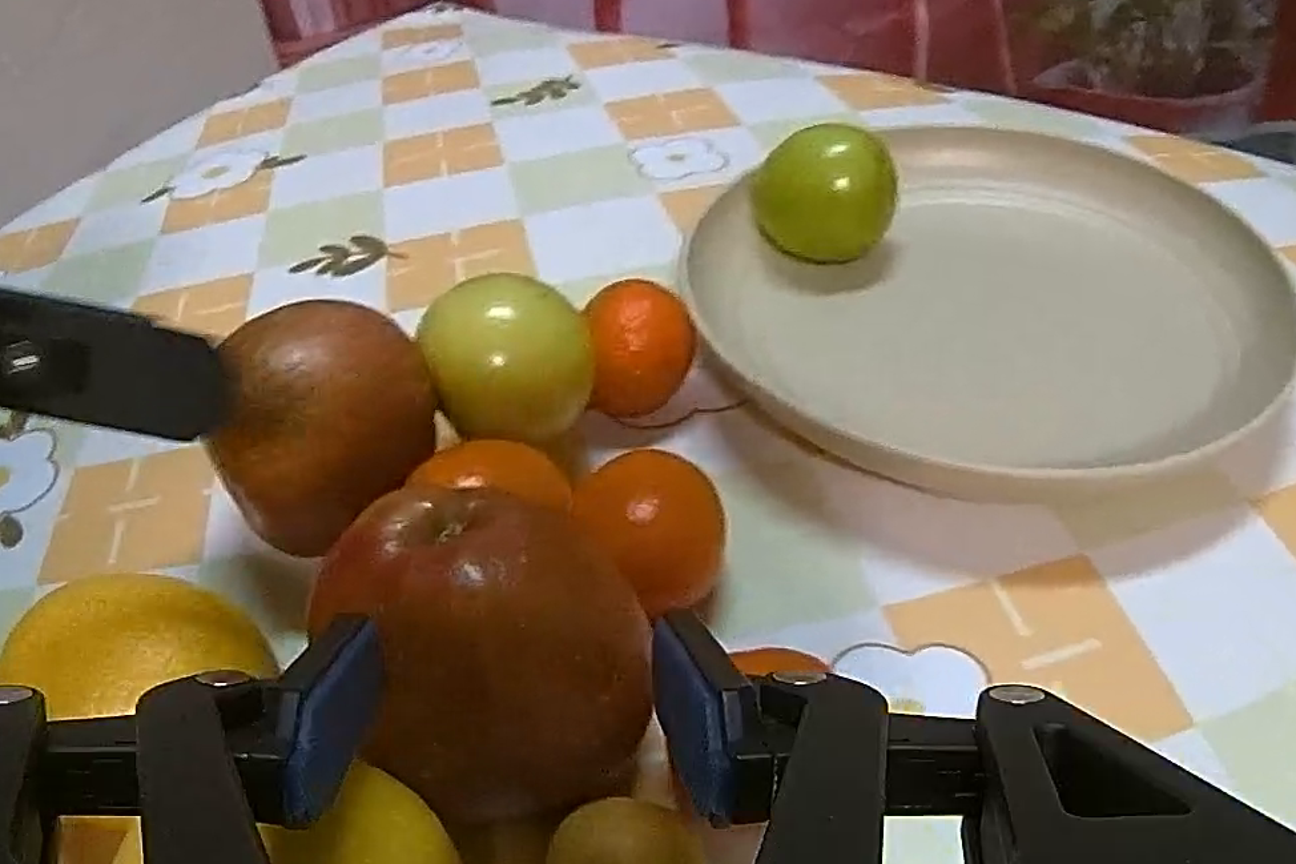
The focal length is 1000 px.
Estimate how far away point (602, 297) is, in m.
0.274
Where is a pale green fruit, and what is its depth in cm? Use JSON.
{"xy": [506, 360], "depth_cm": 23.8}
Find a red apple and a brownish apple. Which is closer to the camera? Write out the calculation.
Red apple: pixel (483, 655), depth ≈ 13.8 cm
Brownish apple: pixel (324, 426), depth ≈ 21.9 cm
Depths: 13.8 < 21.9
Closer: red apple
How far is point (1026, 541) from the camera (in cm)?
21.8
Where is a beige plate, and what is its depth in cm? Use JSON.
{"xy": [1029, 333], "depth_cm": 27.2}
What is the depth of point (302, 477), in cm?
21.9
